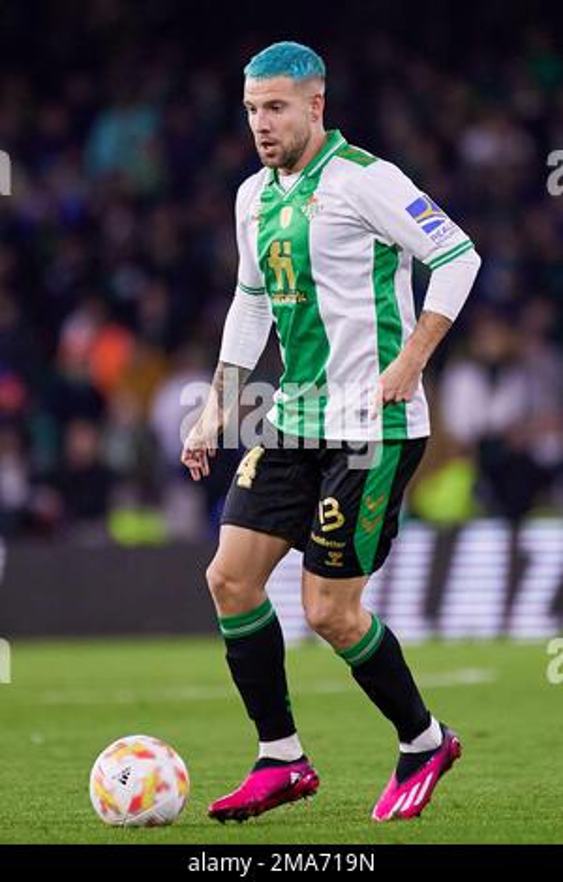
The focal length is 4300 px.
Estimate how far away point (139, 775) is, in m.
13.227
